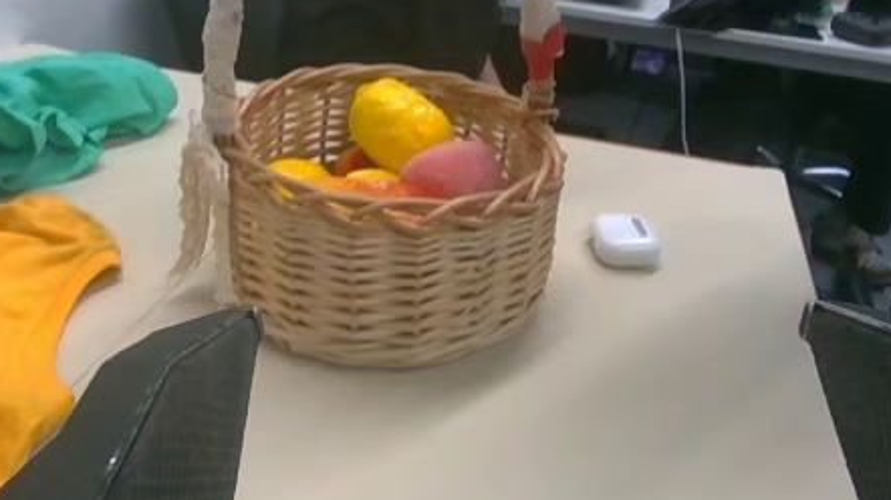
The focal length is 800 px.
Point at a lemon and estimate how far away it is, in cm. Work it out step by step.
Position in the image: (396, 123)
Opposite edges: (366, 153), (425, 94)
Apparent size = sqrt((425 - 366)^2 + (153 - 94)^2) = 83 px
Physical size ≈ 5.2 cm
Distance from the camera = focal length * physical size / apparent size = 800 * 5.2 / 83 = 50.1 cm
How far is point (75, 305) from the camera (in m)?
0.467
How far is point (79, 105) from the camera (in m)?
0.644
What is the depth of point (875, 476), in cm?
8.7
